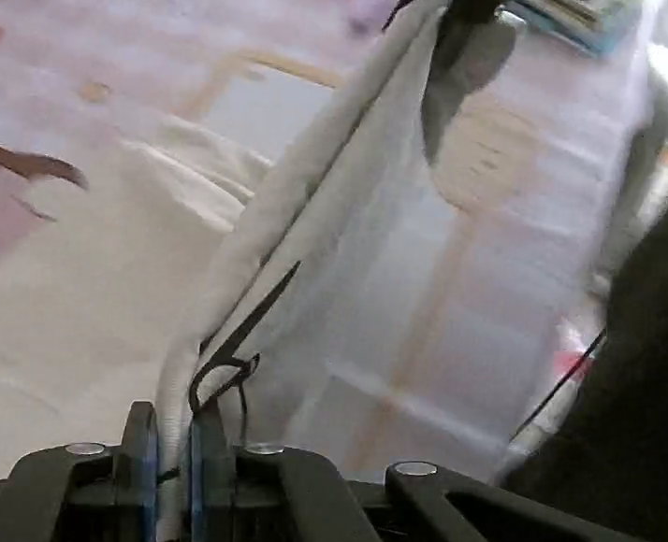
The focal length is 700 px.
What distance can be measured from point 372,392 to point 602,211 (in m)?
0.20

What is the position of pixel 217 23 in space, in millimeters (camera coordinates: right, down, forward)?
(-84, -189, 504)

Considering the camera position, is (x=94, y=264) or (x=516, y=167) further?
(x=516, y=167)

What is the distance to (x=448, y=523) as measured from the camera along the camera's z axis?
0.08 m

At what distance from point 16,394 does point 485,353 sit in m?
0.24

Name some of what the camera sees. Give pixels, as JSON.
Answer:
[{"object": "pale grey garment", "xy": [330, 184]}]

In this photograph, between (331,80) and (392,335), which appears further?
(331,80)

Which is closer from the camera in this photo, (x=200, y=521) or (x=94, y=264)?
(x=200, y=521)

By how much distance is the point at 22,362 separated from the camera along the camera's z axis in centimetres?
32.4

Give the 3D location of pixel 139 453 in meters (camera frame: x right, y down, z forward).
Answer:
(-0.030, 0.030, 0.106)

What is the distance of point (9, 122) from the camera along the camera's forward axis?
1.408 ft

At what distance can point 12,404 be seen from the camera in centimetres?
31.1

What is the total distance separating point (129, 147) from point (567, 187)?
279mm

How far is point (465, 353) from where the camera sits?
14.06 inches

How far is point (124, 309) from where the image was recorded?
34.7cm

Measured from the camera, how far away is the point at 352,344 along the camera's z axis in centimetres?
35.2

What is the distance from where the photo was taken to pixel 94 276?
0.36 metres

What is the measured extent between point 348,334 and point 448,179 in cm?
12.7
